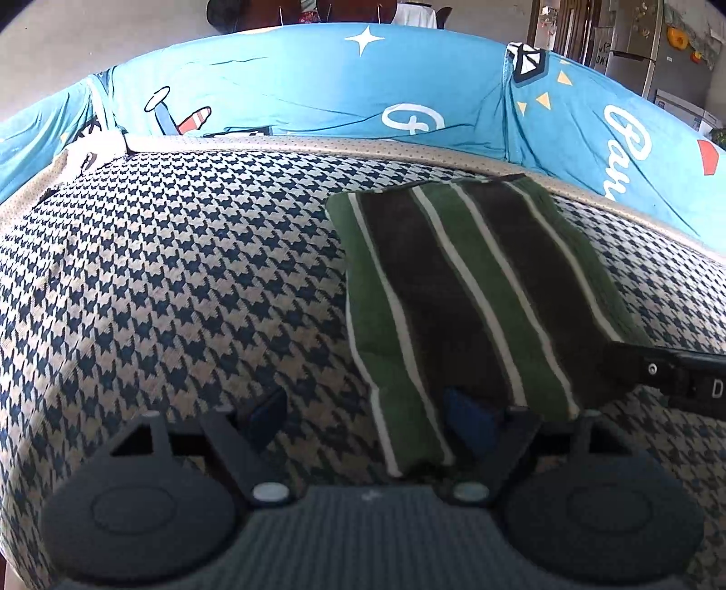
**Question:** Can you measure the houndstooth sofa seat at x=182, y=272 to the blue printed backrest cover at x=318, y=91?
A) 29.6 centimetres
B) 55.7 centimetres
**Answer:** A

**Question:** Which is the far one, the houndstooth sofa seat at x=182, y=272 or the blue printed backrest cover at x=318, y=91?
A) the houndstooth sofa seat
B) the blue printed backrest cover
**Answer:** B

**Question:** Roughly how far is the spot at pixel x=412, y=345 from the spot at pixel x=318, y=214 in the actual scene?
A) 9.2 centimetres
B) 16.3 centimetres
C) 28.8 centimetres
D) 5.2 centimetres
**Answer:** B

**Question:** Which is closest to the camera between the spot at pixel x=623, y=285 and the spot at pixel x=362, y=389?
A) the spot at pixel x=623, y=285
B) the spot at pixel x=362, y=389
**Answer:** B

